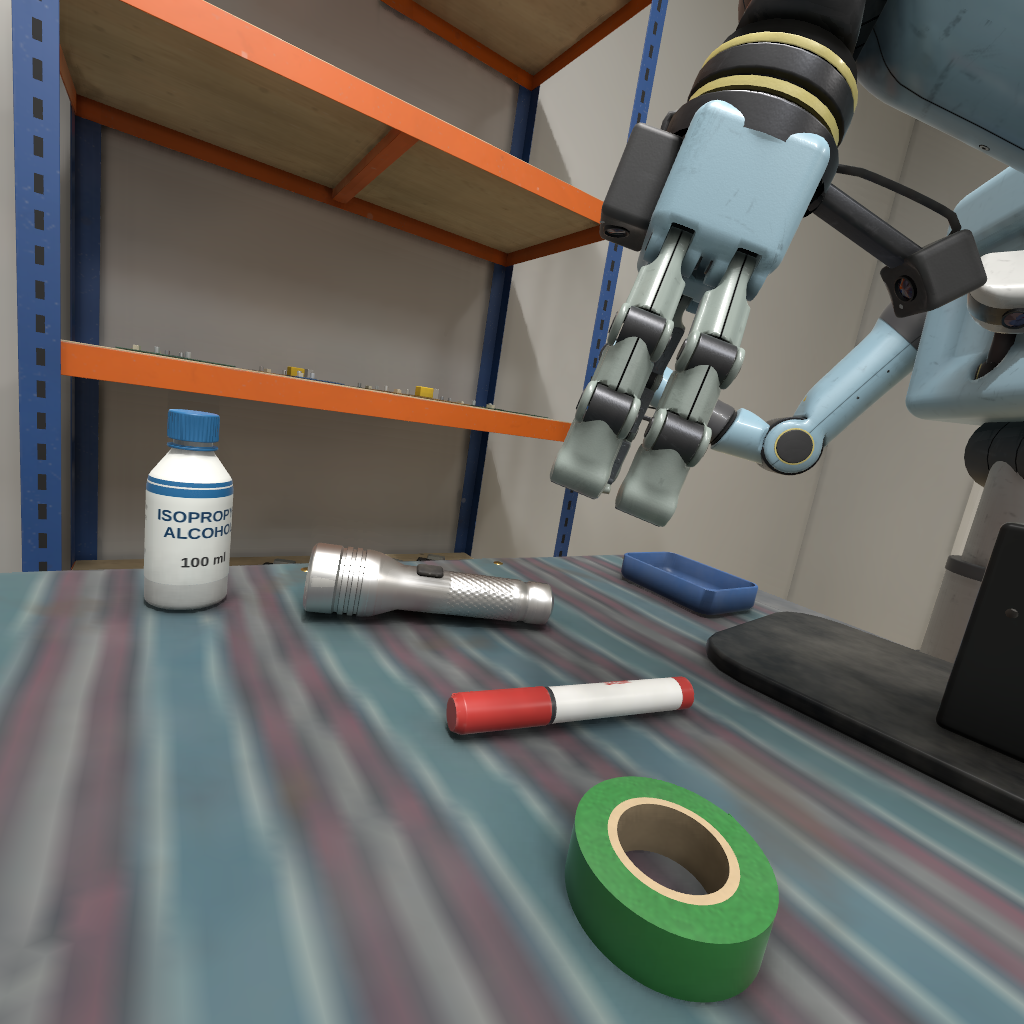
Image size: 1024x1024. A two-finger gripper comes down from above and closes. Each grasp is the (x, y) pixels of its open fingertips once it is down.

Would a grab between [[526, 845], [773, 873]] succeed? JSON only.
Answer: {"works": true}

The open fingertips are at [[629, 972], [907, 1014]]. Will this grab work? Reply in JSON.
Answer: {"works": false, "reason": "finger_hits_object"}

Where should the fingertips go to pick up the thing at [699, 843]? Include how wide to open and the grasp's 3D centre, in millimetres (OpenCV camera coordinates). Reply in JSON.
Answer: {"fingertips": [[542, 824], [808, 961]], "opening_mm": 84, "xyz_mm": [48, 120, 166]}

